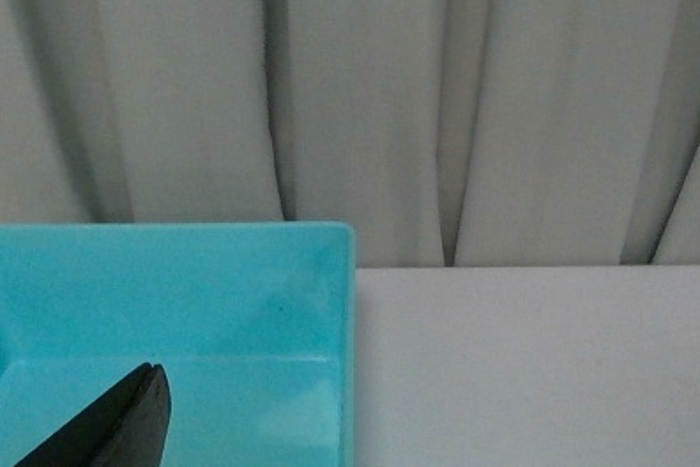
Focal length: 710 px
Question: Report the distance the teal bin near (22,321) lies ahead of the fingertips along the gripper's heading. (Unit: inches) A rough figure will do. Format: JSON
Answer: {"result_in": 11}

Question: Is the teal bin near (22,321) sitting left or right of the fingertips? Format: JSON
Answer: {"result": "left"}

